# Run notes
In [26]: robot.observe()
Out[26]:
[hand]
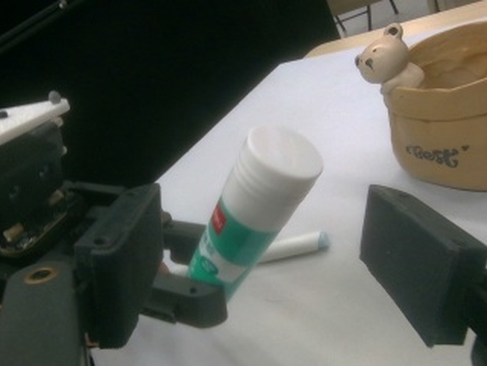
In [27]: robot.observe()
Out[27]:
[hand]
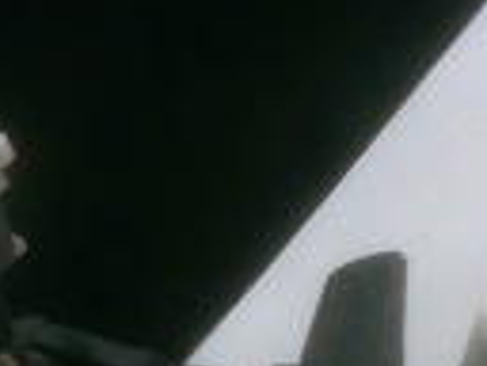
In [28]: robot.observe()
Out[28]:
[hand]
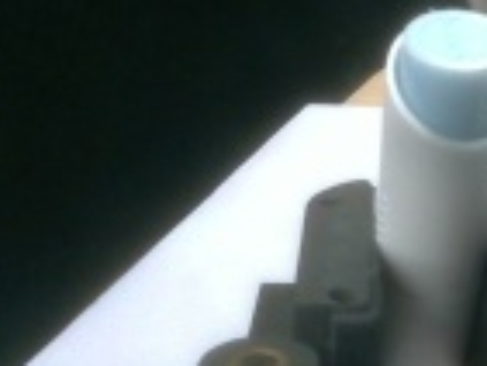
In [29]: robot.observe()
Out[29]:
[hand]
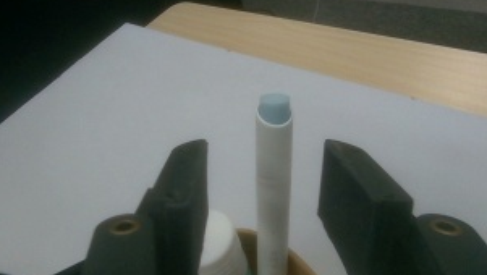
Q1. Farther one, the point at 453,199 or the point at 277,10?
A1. point at 277,10

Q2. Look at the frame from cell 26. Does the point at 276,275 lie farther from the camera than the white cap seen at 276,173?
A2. Yes.

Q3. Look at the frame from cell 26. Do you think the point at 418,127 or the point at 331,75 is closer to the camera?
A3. point at 418,127

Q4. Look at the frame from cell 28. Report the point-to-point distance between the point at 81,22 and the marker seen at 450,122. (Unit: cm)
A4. 128.4

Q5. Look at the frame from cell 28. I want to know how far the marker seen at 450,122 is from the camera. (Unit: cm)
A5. 7.0

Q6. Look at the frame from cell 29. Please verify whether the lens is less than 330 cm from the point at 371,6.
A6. Yes.

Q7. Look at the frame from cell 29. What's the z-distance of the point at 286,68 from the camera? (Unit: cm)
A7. 35.4

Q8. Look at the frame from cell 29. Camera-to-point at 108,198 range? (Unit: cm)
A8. 29.5

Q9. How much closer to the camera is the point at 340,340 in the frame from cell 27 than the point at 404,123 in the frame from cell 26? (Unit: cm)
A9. 12.9

